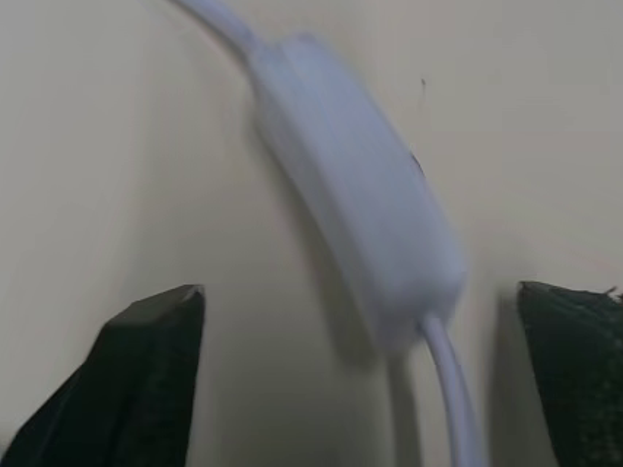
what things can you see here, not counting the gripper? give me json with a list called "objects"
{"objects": ["white oblong box", "white cord", "pale surface"]}
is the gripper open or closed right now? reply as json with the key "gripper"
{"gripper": "open"}
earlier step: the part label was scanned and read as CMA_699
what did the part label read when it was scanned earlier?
it read CMA_699
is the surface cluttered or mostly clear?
the surface is mostly clear.
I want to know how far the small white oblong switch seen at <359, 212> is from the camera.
0.091 meters.
